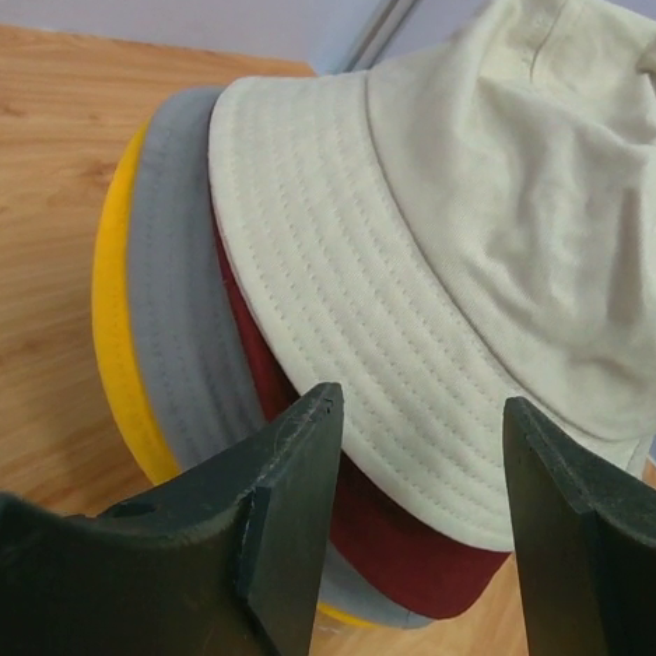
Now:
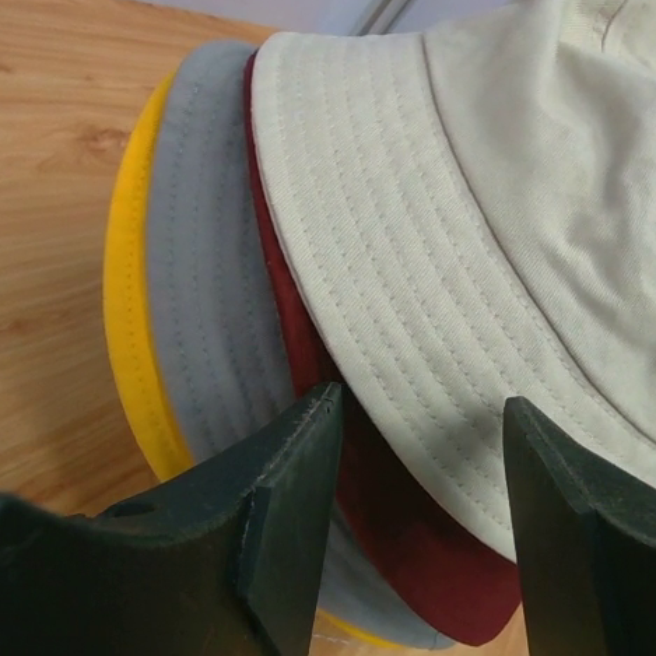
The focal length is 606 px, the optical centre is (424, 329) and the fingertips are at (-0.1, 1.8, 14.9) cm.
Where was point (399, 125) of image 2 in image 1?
[338, 158]
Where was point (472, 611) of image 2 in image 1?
[435, 590]
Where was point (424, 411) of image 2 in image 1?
[363, 408]
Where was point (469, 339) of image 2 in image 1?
[400, 343]
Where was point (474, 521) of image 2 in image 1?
[426, 512]
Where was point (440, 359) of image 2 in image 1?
[375, 361]
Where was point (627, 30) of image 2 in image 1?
[553, 58]
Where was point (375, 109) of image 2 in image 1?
[317, 146]
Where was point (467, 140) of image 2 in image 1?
[398, 168]
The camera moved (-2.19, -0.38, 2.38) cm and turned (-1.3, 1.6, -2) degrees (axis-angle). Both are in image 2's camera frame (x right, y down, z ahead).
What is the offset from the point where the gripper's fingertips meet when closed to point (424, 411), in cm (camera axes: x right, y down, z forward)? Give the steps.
Same point in image 1: (363, 408)
Lens distortion: small
With the camera's turn undone = (363, 408) rotated by (1.3, -1.6, 2) degrees = (344, 392)
Parallax in x = 344 − 424 = -80 px
Pixels from centre = 344 − 424 = -80 px
Depth = (focal length × move right − pixels from centre × move ahead) / parallax = (606 × (-2.19) − (-80) × 2.38) / (-80) = (-1327.14 − (-190.4)) / (-80) = -1136.74 / (-80) = 14.2 cm
Right of the camera = (x − centre x) × depth / focal length = (424 − 424) × 14.2 / 606 = 0.0 cm
Down from the camera = (y − centre y) × depth / focal length = (411 − 329) × 14.2 / 606 = 1.9 cm
Offset = (right, down, depth) − fingertips = (0.0, 1.9, 14.2) − (-0.1, 1.8, 14.9) = (0.1, 0.1, -0.7) cm
Is that point where the fingertips would close? yes
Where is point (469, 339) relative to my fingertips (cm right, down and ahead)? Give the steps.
Same point in image 1: (400, 343)
Lens distortion: small
With the camera's turn undone = (400, 343) rotated by (1.3, -1.6, 2) degrees = (383, 328)
Parallax in x = 383 − 469 = -86 px
Pixels from centre = 383 − 424 = -41 px
Depth = (focal length × move right − pixels from centre × move ahead) / parallax = (606 × (-2.19) − (-41) × 2.38) / (-86) = (-1327.14 − (-97.58)) / (-86) = -1229.56 / (-86) = 14.3 cm
Right of the camera = (x − centre x) × depth / focal length = (469 − 424) × 14.3 / 606 = 1.1 cm
Down from the camera = (y − centre y) × depth / focal length = (339 − 329) × 14.3 / 606 = 0.2 cm
Offset = (right, down, depth) − fingertips = (1.1, 0.2, 14.3) − (-0.1, 1.8, 14.9) = (1.2, -1.6, -0.6) cm
Is that point where the fingertips would close? maybe
